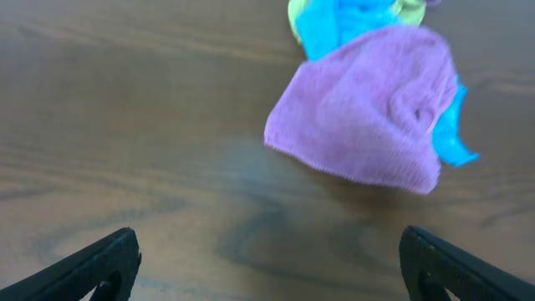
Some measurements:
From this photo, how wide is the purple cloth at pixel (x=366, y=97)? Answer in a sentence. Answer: That'd be about 5.6 in.
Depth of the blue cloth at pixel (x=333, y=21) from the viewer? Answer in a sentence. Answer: That's 12.0 in.
